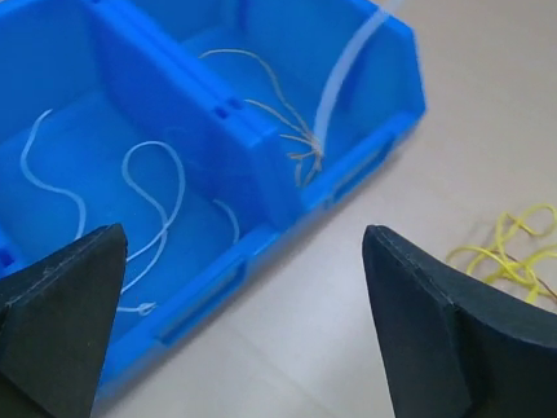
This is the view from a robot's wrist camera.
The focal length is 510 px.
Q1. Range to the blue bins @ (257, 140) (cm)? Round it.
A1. 29

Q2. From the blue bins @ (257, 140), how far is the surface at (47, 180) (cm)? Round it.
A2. 20

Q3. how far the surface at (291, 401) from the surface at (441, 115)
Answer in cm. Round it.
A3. 29

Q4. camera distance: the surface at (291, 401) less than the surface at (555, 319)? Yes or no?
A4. No.

